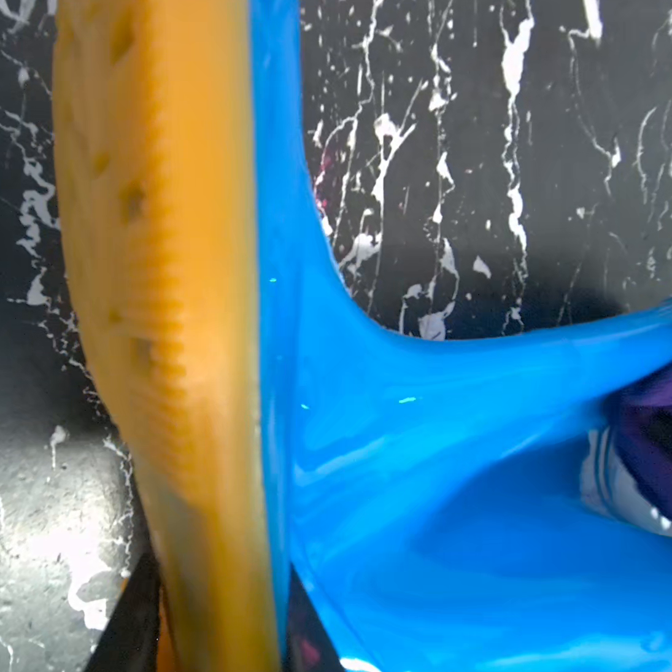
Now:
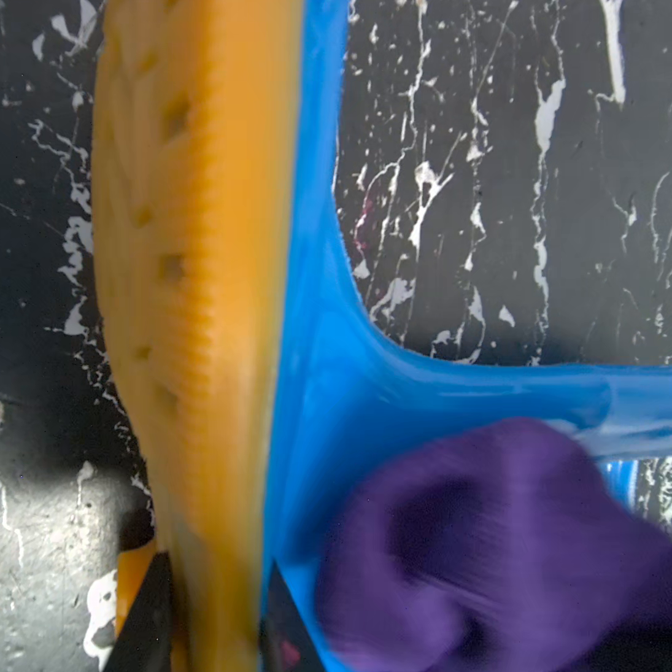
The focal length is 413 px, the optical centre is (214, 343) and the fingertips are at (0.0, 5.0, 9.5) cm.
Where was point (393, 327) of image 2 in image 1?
[361, 283]
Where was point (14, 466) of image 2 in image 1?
out of view
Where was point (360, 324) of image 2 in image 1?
[342, 305]
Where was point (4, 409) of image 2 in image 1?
out of view
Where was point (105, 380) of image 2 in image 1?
[70, 347]
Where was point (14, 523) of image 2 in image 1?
out of view
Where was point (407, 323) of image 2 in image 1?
[375, 279]
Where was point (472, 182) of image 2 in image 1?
[436, 132]
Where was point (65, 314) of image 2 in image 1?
[27, 285]
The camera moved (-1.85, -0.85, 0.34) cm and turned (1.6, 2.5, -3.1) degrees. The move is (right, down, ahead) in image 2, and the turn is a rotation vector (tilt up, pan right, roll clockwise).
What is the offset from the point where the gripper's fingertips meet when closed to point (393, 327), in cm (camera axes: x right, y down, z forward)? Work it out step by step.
In image 1: (361, 283)
Lens distortion: small
Corrected for the turn = (361, 283) rotated by (-1.6, -2.5, 3.1) degrees = (343, 303)
Shift in x = 343 - 393 = -50 px
Pixels from centre = 343 - 214 = 129 px
Depth = (focal length * move right - pixels from centre * move ahead) / shift = (413 * (-1.85) - 129 * 0.34) / (-50) = (-764.05 - 43.86) / (-50) = -807.91 / (-50) = 16.2 cm
Right of the camera = (x - centre x) * depth / focal length = (393 - 214) * 16.2 / 413 = 7.0 cm
Down from the camera = (y - centre y) * depth / focal length = (327 - 343) * 16.2 / 413 = -0.6 cm
Offset = (right, down, depth) - fingertips = (7.0, -0.6, 16.2) - (0.0, 5.0, 9.5) = (7.0, -5.6, 6.7) cm
Between the fingers? no
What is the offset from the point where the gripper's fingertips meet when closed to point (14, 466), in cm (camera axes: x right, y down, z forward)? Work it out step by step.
In image 1: out of view, so can't triangulate
Depth by eye: about 12.3 cm
Right of the camera: about -5.9 cm
Down from the camera: about 3.5 cm
Offset = (right, down, depth) - fingertips = (-5.9, 3.5, 12.3) - (0.0, 5.0, 9.5) = (-5.9, -1.5, 2.8) cm
Between the fingers? no
